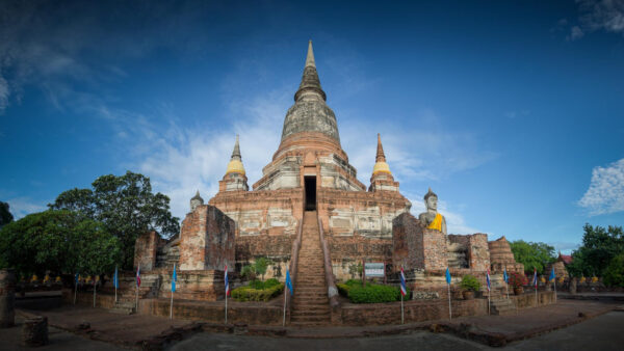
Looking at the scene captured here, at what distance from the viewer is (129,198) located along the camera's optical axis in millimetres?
19578

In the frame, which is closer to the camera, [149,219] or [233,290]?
[233,290]

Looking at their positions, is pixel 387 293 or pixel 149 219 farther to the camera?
pixel 149 219

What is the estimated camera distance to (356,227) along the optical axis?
22156mm

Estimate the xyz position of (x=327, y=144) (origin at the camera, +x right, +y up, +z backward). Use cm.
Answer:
(132, 268, -3008)

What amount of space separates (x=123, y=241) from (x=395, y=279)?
14.8 metres

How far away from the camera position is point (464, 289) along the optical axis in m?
13.4

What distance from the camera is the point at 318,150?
2906cm

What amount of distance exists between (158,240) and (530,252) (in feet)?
153

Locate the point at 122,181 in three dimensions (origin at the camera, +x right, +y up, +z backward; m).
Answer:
(-11.17, -0.34, -20.27)

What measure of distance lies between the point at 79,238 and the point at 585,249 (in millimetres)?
37303

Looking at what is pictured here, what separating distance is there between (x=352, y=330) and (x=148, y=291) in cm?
913

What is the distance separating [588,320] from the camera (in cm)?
1240

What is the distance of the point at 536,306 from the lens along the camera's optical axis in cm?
1628

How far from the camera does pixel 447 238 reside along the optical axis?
744 inches

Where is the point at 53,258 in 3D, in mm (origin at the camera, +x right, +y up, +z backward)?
(-11082, -3545, -14766)

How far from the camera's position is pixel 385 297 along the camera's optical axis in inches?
483

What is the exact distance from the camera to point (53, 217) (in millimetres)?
15492

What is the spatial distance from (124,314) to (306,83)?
89.7 ft

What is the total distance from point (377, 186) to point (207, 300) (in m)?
19.2

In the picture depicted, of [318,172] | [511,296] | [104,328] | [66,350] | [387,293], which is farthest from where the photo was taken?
[318,172]

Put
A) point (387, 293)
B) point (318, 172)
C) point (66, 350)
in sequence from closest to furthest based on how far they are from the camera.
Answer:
1. point (66, 350)
2. point (387, 293)
3. point (318, 172)

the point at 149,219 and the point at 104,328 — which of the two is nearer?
the point at 104,328
